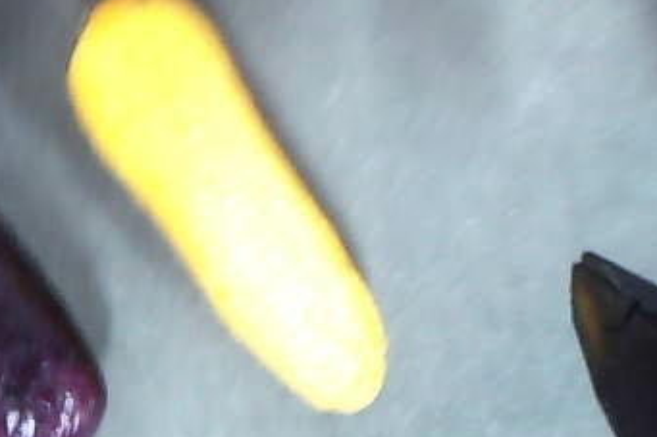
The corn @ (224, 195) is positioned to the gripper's left.
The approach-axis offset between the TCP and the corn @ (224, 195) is 0.096m.
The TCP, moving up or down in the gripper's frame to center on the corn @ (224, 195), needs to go 0.032m down.
